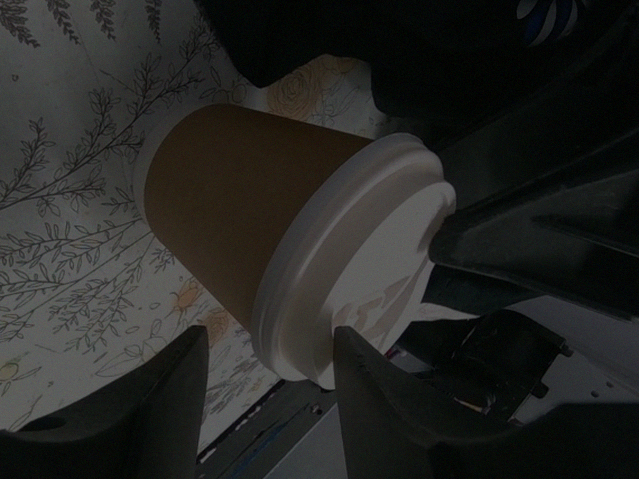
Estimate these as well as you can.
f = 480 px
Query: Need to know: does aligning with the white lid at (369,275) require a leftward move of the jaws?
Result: No.
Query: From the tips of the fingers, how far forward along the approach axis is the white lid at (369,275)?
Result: 11 millimetres.
